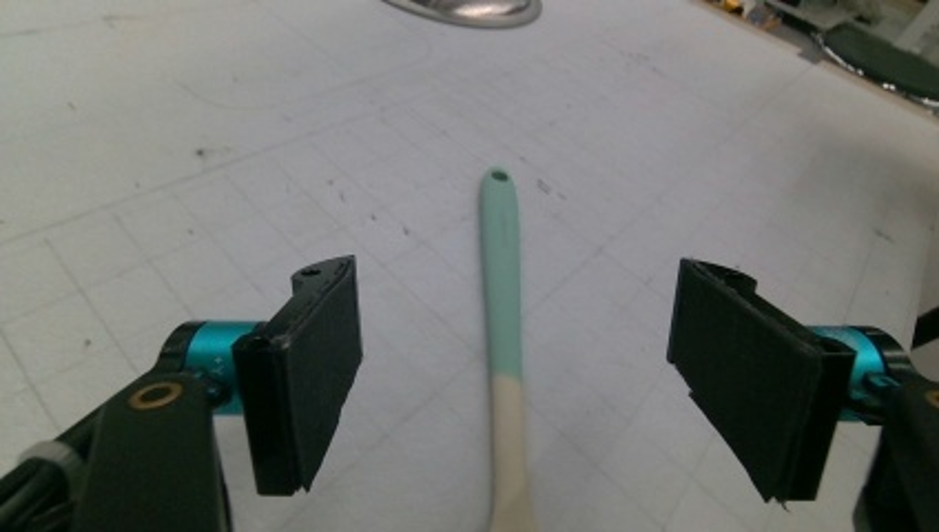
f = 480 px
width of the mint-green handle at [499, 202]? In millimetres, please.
14 mm
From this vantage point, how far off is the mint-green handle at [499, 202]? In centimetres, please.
20.4 cm
